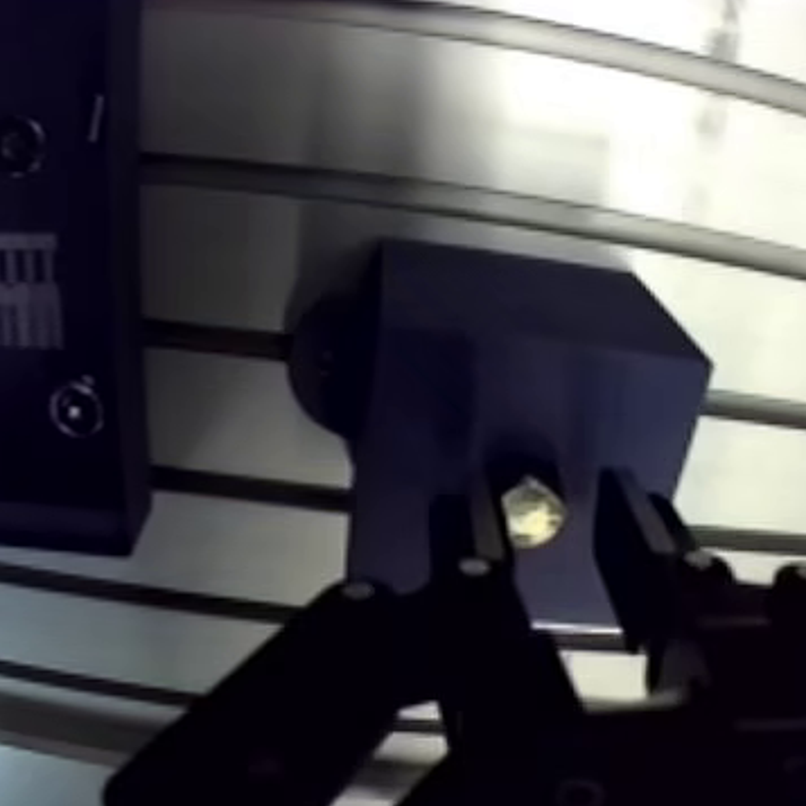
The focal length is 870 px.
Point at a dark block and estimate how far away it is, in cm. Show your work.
Position in the image: (542, 371)
Endpoints: (363, 414), (683, 460)
Apparent size = √((683 − 363)² + (460 − 414)²) = 323 px
True size ≈ 7.3 cm
Depth = focal length × true size ÷ apparent size = 870 × 7.3 ÷ 323 = 19.7 cm
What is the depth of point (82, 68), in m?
0.209
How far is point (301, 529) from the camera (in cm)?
28.2
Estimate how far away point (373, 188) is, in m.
0.237
